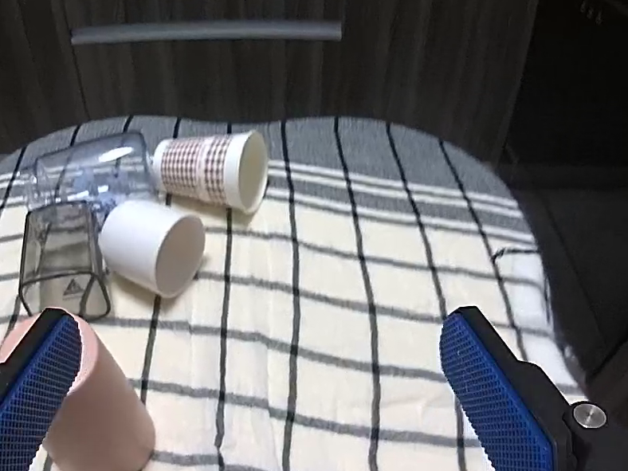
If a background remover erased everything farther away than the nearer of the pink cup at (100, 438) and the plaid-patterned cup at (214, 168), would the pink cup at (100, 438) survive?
Yes.
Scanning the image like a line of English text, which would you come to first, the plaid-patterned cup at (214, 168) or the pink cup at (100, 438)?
The pink cup.
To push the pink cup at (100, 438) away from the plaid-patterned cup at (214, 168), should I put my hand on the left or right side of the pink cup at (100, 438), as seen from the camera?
Right.
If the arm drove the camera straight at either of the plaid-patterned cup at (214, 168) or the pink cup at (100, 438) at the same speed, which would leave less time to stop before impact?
The pink cup.
